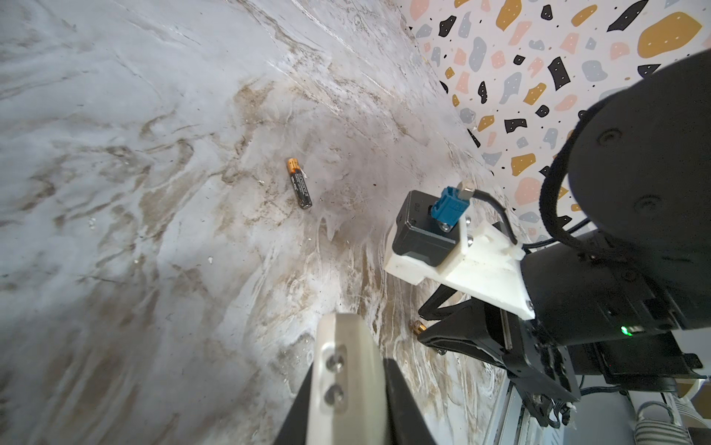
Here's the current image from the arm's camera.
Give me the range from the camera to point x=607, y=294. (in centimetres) The camera is separated from point x=607, y=294 by 12.8 centimetres.
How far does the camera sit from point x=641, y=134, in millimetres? The depth of point x=641, y=134 is 83 millimetres.
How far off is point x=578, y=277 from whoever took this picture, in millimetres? Point x=578, y=277 sits 136 millimetres from the camera.
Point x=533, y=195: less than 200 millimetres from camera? nope
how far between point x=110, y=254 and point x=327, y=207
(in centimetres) In the real scene, point x=110, y=254 and point x=327, y=207 are separated by 15.1 centimetres, point to point.
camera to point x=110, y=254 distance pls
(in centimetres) The range from the camera to point x=110, y=254 is 13.3 centimetres.
